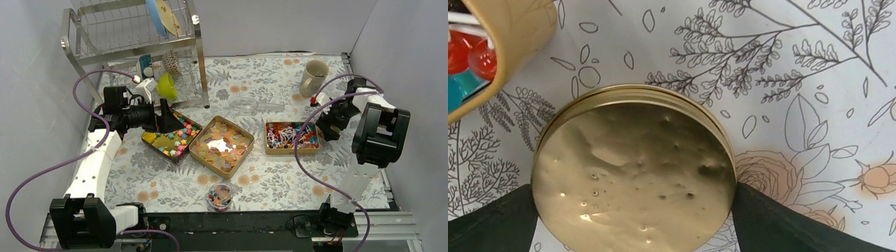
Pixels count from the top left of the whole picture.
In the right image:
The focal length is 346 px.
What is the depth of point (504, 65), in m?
0.074
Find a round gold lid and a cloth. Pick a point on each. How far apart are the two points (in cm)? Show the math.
Round gold lid: at (620, 153), depth ≈ 13.0 cm
Cloth: at (778, 38), depth ≈ 12.0 cm
Gap in the image plane ≈ 6.9 cm
Depth gap = 13.0 − 12.0 = 1.0 cm
Straight-line distance = √(gap in the image plane² + depth gap²) = √(6.9² + 1.0²) = 7.0 cm
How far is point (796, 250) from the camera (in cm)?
8.8
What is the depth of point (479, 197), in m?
0.155
